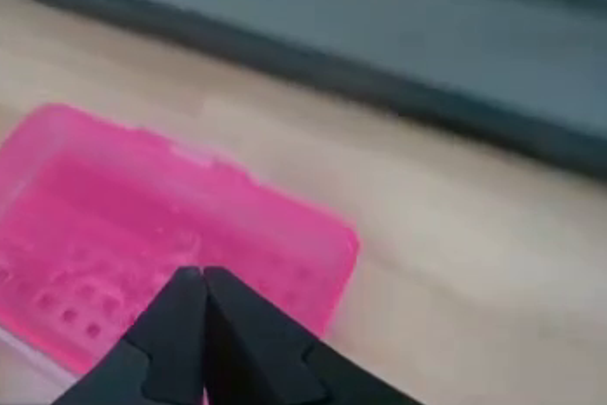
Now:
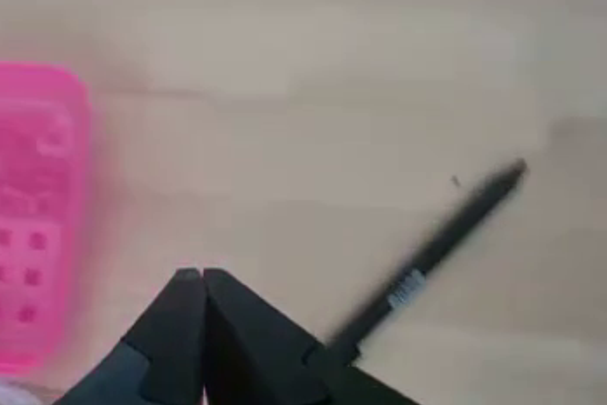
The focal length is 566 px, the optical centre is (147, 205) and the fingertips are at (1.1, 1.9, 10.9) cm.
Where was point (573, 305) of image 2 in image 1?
out of view
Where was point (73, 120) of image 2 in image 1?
[338, 265]
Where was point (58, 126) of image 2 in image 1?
[316, 263]
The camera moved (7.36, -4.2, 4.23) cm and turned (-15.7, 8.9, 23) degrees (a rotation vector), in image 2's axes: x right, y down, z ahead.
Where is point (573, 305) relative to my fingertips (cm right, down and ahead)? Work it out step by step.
In image 1: out of view, so can't triangulate
Depth by eye: about 22.3 cm
Right of the camera: about 17.0 cm
Down from the camera: about 4.0 cm
From the fingertips = (right, down, depth) - fingertips = (17.0, 4.0, 22.3) - (1.1, 1.9, 10.9) = (15.9, 2.1, 11.4) cm
Between the fingers? no
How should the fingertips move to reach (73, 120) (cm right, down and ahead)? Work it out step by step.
In image 1: (338, 265)
Lens distortion: small
Without the rotation = (338, 265) rotated by (15.7, -8.9, -23) degrees = (227, 52)
Disparity in x = 227 - 73 = 154 px
Pixels from centre = 227 - 147 = 80 px
Depth = (focal length * move right - pixels from centre * move ahead) / disparity = (566 * 7.36 - 80 * 4.23) / 154 = (4165.76 - 338.4) / 154 = 3827.36 / 154 = 24.9 cm
Right of the camera = (x - centre x) * depth / focal length = (73 - 147) * 24.9 / 566 = -3.3 cm
Down from the camera = (y - centre y) * depth / focal length = (120 - 205) * 24.9 / 566 = -3.7 cm
From the fingertips = (right, down, depth) - fingertips = (-3.3, -3.7, 24.9) - (1.1, 1.9, 10.9) = (-4.4, -5.6, 14.0) cm
Between the fingers? no
